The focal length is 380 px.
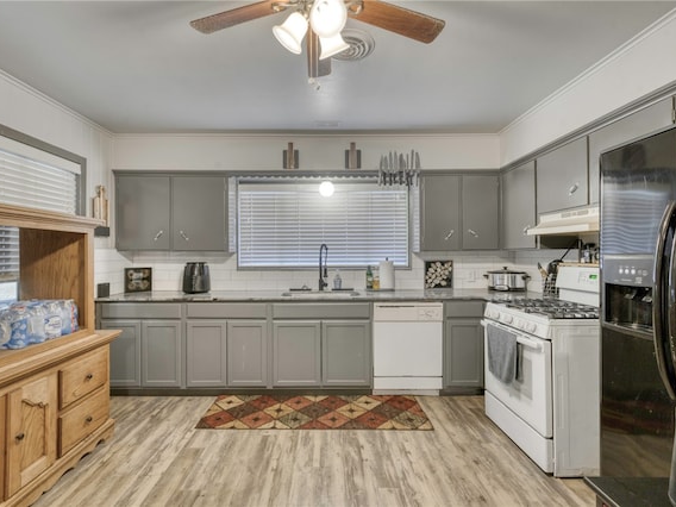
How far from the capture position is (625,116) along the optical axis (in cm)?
218

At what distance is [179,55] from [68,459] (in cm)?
250

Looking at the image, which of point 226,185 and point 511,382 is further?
point 226,185

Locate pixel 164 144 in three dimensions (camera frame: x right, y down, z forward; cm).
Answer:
(-177, -112, 389)

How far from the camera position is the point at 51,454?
2112mm

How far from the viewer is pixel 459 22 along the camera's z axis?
1993 mm

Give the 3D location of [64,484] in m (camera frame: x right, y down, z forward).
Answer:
(-1.54, 1.31, 2.17)

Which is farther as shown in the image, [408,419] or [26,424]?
[408,419]

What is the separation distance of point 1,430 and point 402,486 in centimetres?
202

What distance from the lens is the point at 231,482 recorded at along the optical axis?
7.12 ft

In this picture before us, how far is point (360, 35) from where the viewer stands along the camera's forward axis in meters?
2.02

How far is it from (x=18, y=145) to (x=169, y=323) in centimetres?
174

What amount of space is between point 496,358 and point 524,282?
1355 mm

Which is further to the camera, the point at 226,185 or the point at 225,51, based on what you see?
the point at 226,185

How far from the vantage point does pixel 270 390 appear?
343 cm

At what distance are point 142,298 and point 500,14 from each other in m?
3.47

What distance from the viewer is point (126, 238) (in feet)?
12.5

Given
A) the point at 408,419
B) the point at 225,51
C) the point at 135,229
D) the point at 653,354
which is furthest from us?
the point at 135,229

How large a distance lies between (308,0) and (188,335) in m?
2.86

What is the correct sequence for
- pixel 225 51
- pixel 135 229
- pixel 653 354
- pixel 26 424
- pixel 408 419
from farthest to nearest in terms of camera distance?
pixel 135 229, pixel 408 419, pixel 225 51, pixel 26 424, pixel 653 354

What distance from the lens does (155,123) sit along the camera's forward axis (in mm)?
3553

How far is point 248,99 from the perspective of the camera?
3006 mm

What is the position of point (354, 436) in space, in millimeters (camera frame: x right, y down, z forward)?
(117, 1307, 2687)
